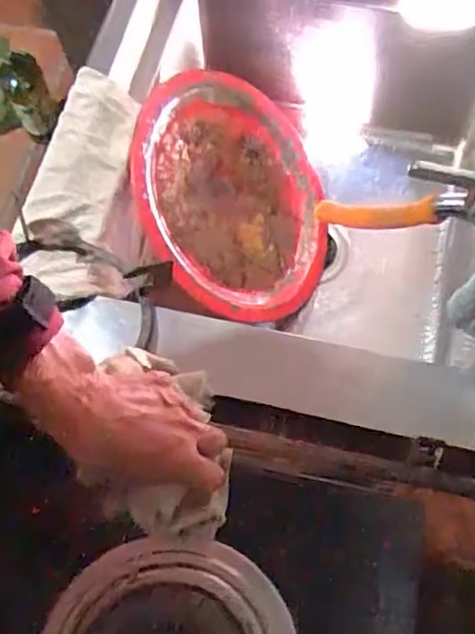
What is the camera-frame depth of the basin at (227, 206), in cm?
85.1
